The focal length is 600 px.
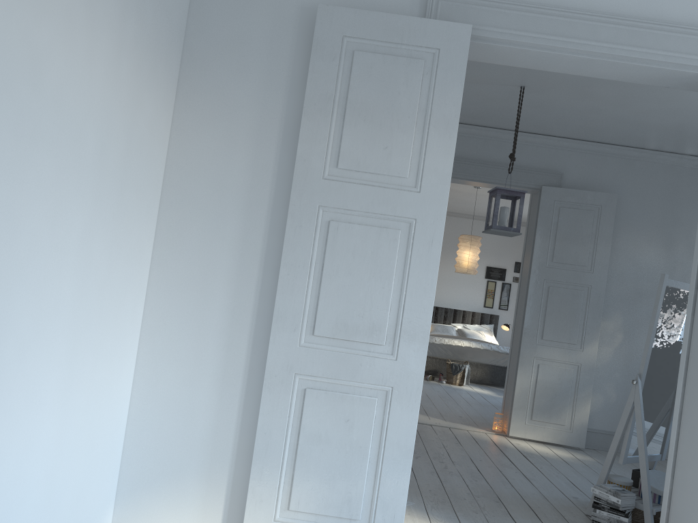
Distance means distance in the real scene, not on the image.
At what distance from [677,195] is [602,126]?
1206 mm

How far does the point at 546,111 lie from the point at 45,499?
4.45 metres

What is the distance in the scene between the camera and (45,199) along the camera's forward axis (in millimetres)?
1689

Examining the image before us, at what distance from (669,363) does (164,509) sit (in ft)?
9.77

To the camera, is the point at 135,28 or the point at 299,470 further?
the point at 299,470

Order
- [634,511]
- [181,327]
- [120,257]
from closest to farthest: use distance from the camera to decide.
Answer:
1. [120,257]
2. [181,327]
3. [634,511]

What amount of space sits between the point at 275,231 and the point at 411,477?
2.09 metres

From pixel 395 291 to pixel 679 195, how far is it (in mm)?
4332

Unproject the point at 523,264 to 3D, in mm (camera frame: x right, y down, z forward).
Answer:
(1707, -79, 5923)

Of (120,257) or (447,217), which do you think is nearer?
(120,257)

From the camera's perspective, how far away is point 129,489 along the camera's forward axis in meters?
2.61

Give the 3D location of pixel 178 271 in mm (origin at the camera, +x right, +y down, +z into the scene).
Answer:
(-744, -5, 2635)

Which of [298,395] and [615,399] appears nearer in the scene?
[298,395]

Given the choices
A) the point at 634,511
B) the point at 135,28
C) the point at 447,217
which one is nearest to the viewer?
the point at 135,28

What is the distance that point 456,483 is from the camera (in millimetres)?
3914

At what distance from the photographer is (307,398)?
254 cm

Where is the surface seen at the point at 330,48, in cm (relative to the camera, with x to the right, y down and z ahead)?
(-8, -96, 258)

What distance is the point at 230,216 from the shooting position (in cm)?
264

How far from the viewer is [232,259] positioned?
8.65 ft

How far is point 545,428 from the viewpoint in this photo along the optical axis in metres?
5.50

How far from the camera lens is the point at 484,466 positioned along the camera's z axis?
4448 mm

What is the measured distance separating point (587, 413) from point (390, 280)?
146 inches

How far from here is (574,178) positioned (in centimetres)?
568
